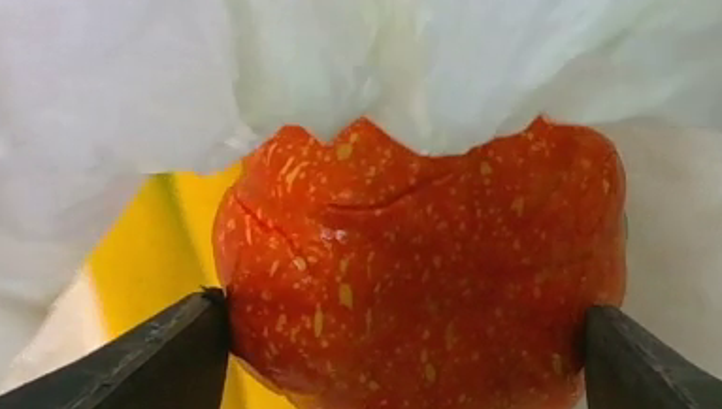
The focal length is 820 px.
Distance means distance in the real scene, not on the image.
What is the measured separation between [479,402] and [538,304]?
1.8cm

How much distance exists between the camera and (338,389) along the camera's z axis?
12.1 centimetres

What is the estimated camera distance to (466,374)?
4.83 inches

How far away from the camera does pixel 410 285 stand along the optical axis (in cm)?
11.9

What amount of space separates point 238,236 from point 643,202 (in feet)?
0.36

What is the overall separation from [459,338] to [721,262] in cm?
9.7

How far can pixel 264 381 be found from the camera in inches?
4.47

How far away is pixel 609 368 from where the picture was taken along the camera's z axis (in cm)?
10.7

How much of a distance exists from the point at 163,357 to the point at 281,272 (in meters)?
0.03

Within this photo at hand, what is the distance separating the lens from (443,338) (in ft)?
0.40

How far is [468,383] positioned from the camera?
123 millimetres

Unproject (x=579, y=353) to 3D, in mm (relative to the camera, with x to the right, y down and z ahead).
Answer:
(35, 24, 129)

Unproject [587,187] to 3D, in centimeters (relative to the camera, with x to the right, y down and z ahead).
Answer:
(3.6, -0.3, 12.7)

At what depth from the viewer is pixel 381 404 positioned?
12.2 centimetres

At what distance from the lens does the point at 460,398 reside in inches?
4.85

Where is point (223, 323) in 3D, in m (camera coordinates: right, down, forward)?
(-0.020, 0.018, 0.125)
